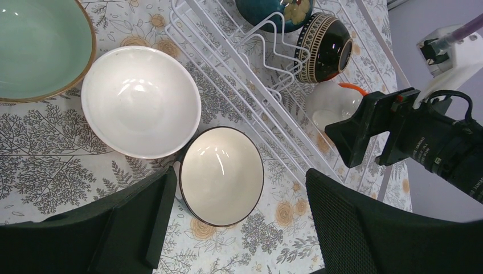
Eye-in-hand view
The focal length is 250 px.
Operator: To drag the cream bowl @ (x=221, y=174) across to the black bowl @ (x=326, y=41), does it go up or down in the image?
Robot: Up
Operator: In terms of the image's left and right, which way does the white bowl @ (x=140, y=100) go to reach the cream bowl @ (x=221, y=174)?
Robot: Right
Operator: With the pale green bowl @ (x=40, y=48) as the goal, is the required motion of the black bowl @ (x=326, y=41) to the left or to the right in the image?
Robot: Left
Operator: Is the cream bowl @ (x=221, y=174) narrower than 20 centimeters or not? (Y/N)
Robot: Y
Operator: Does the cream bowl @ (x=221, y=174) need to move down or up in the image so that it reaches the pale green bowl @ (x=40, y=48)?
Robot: Up
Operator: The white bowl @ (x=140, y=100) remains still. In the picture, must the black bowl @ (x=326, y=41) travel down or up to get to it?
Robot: Down
